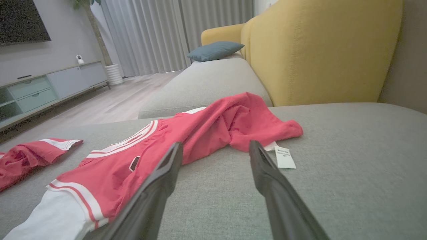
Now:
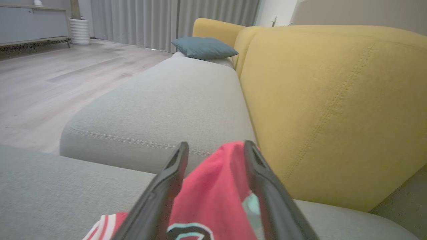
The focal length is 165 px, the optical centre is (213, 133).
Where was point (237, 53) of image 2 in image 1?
[243, 45]
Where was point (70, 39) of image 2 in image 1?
[108, 82]
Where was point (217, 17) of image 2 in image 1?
[219, 25]
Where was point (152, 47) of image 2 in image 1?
[171, 70]
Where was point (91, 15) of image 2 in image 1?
[119, 59]
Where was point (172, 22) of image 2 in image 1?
[183, 43]
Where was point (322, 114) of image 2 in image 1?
[293, 43]
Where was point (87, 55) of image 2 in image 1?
[125, 90]
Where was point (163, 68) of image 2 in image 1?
[187, 72]
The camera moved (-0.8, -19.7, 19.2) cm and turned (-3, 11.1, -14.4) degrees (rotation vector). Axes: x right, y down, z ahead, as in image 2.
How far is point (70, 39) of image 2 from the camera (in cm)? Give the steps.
In image 1: (108, 82)
Lens distortion: too large to triangulate
Depth by eye ≈ 232.5 cm
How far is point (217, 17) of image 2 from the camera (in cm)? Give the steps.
In image 1: (219, 25)
Lens distortion: small
Corrected for the turn = (219, 25) rotated by (3, -11.1, 14.4) degrees = (216, 14)
Parallax in y = 14 − 17 = -3 px, too small to triangulate
Depth by eye ≈ 295.7 cm
